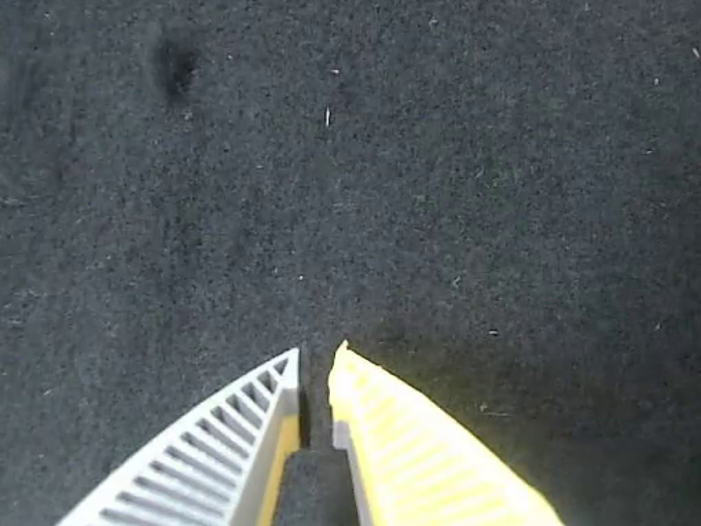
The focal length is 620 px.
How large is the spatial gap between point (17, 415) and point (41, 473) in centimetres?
1.6

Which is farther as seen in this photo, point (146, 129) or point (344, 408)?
point (146, 129)

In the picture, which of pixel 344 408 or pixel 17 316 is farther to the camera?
pixel 17 316

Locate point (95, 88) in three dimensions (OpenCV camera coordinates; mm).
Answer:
(-73, -50, 177)

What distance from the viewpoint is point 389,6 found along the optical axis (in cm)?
17.3

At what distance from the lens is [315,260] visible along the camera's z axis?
0.157 meters

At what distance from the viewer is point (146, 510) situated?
0.284 feet

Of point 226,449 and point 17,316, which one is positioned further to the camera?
point 17,316

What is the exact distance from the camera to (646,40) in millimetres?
161

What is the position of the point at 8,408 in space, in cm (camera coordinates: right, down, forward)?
(-8.6, 3.7, 15.7)

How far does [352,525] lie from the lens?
0.459 ft

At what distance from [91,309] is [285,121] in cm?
7.1

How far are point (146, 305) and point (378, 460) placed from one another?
8.6 cm

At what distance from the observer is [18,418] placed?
0.156 metres

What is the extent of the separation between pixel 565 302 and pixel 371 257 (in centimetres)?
4.7

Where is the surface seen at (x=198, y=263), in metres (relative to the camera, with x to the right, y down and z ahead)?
(-0.039, 0.000, 0.160)

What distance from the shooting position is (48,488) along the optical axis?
0.496 feet

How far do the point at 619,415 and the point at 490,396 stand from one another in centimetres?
2.8

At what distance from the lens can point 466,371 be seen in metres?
0.146

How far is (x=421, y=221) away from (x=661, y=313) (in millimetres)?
59

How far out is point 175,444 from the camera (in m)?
0.098
